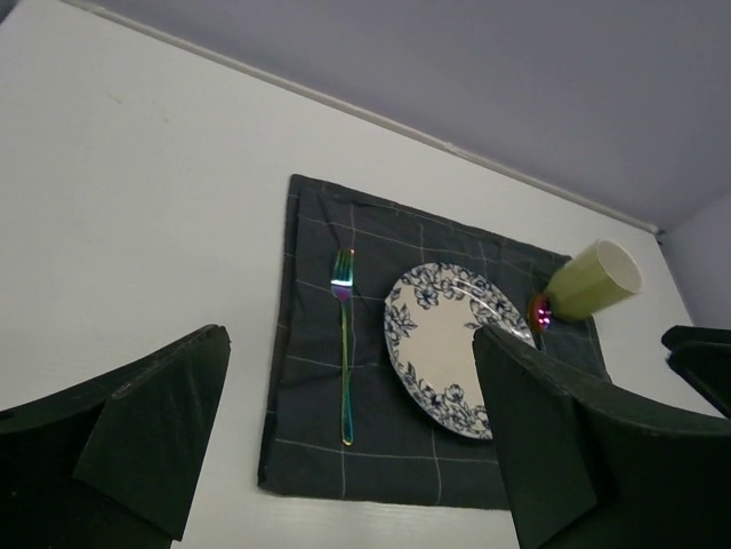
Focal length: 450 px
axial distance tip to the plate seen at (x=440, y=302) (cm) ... 23.9
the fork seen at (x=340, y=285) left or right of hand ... left
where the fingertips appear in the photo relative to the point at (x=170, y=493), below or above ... above
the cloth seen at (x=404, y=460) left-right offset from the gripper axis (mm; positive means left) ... -41
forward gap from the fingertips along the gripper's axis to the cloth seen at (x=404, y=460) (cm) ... 5.4
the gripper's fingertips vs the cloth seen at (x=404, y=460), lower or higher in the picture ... higher
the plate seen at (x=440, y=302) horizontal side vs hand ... right
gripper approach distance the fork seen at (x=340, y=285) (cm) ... 22.6
